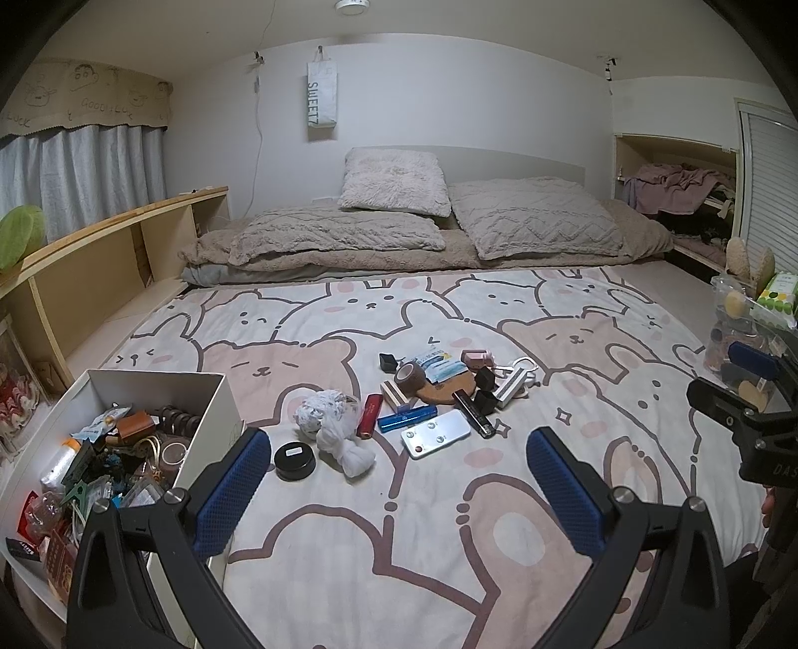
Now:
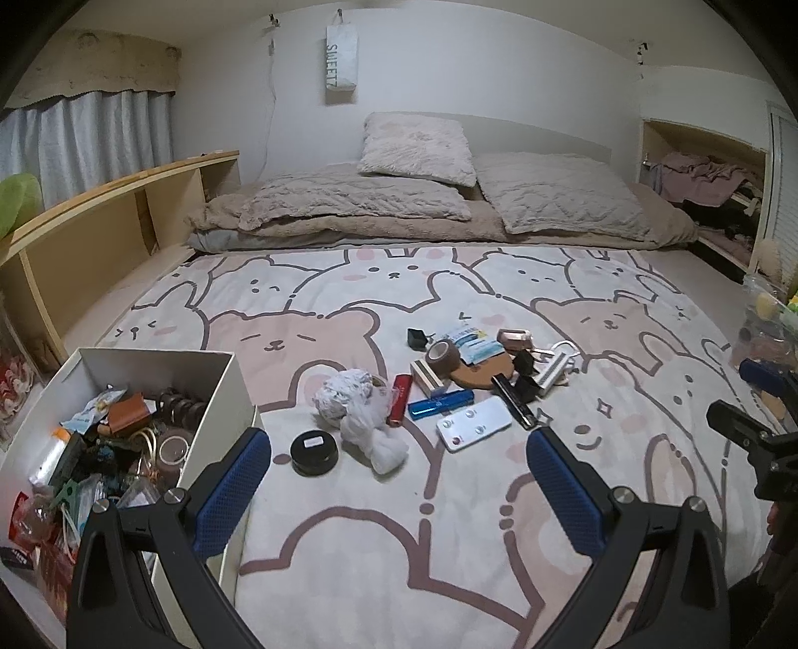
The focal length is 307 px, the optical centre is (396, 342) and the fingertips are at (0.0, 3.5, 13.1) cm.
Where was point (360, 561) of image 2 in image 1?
[332, 551]
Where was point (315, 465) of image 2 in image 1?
[294, 471]
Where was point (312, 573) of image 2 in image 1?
[291, 561]
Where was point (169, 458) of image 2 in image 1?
[171, 459]
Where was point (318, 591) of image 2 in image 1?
[296, 577]
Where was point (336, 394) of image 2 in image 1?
[313, 411]
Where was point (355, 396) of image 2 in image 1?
[328, 412]
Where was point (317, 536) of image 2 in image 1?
[295, 530]
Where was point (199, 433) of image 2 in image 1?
[194, 441]
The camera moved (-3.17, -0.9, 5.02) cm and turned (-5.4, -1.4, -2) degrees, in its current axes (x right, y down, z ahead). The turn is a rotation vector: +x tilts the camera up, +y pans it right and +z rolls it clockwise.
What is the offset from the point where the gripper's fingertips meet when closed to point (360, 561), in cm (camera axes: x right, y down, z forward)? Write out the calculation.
Same point in image 1: (332, 551)
Lens distortion: large, but it mostly cancels out here
Without the rotation = (332, 551) rotated by (5.4, 1.4, 2) degrees = (337, 508)
Parallax in y = 508 - 561 = -53 px
Pixels from centre = 508 - 342 = 166 px
Depth = (focal length × move down - pixels from centre × move ahead) / parallax = (307 × (-0.9) - 166 × 5.02) / (-53) = (-276.3 - 833.32) / (-53) = -1109.62 / (-53) = 20.9 cm
Right of the camera ≈ -3.0 cm
Down from the camera ≈ 18.4 cm
From the fingertips = (right, down, depth) - fingertips = (-3.0, 18.4, 20.9) - (0.0, 3.5, 13.1) = (-3.0, 14.9, 7.8) cm
Between the fingers? no
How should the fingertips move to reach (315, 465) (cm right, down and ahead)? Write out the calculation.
Same point in image 1: (294, 471)
Lens distortion: too large to triangulate
Depth by eye ≈ 27.4 cm
Right of the camera ≈ -7.9 cm
Down from the camera ≈ 12.0 cm
From the fingertips = (right, down, depth) - fingertips = (-7.9, 12.0, 27.4) - (0.0, 3.5, 13.1) = (-7.9, 8.5, 14.3) cm
Between the fingers? no
